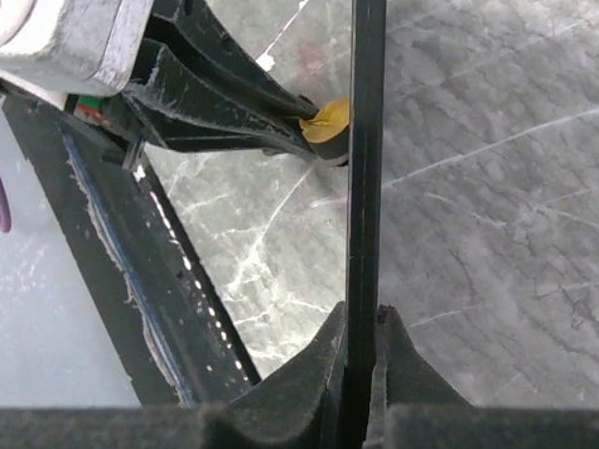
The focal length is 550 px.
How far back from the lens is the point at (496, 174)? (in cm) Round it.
About 25 centimeters.
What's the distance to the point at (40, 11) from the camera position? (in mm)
About 148 millimeters.
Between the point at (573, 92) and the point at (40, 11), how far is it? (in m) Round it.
About 0.20 meters.
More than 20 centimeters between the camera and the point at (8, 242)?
Yes.
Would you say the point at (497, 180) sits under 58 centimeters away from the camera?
Yes.
